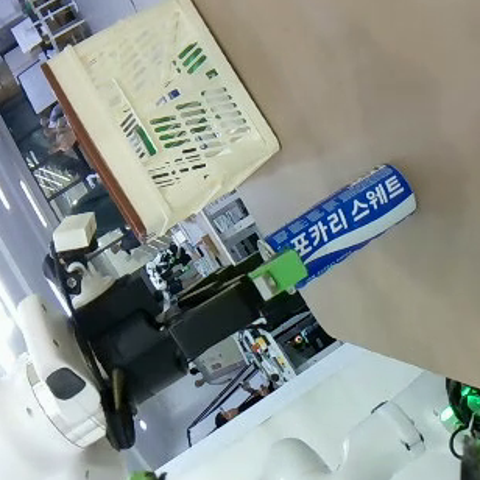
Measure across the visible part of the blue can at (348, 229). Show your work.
Real size ≈ 4.9 cm
Opposite edges: (327, 198), (360, 247)
Size in the image = √((360 − 327)² + (247 − 198)²) = 59 px
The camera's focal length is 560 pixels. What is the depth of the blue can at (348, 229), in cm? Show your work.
Depth = focal length × real size / size in the image = 560 × 4.9 / 59 = 46.5 cm
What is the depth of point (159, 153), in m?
0.633
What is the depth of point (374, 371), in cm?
205.7
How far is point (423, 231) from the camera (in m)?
0.504
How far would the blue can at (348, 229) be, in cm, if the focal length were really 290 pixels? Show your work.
Depth = focal length × real size / size in the image = 290 × 4.9 / 59 = 24.1 cm
